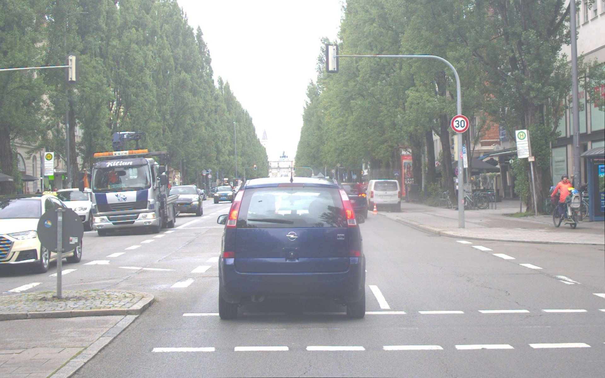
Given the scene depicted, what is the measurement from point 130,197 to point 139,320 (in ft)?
79.7

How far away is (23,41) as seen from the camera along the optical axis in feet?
178

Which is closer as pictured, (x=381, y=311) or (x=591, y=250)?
(x=381, y=311)

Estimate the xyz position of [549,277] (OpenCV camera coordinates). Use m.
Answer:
(4.20, 1.55, 18.23)

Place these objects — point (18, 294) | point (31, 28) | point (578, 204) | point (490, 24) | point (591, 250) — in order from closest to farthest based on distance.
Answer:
point (18, 294) < point (591, 250) < point (578, 204) < point (490, 24) < point (31, 28)

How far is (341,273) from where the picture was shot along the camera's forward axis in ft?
37.8

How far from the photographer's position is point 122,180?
3788cm

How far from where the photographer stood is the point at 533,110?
44.6 metres

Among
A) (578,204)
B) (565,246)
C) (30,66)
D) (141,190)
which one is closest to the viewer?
(565,246)

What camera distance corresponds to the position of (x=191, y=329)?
1165 centimetres

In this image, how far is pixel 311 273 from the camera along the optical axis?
1148 cm

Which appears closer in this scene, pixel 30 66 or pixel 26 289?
pixel 26 289

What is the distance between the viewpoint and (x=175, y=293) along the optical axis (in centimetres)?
1564

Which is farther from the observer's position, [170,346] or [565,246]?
[565,246]

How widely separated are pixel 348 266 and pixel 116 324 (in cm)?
275

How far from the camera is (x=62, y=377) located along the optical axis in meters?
8.67

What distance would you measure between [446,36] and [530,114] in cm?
554

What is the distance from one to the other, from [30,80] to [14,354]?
4664 centimetres

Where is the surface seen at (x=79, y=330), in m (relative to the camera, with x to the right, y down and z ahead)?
(-2.40, 1.56, 11.69)

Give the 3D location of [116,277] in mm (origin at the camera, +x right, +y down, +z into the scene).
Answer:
(-3218, 1598, 18904)

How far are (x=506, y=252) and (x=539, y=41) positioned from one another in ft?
61.8

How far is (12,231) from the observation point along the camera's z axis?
19.6 metres

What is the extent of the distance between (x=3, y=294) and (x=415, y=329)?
24.4 feet
